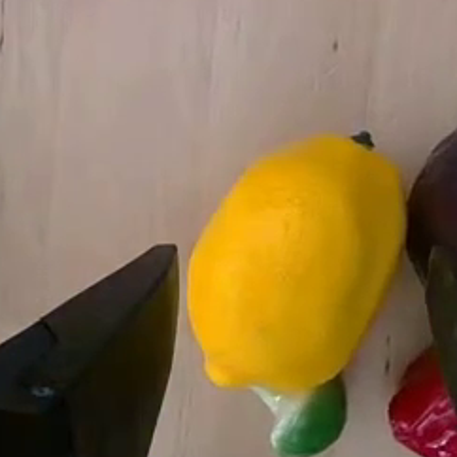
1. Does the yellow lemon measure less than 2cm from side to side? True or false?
false
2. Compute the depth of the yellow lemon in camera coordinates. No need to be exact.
approximately 14cm
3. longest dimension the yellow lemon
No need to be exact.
approximately 7cm
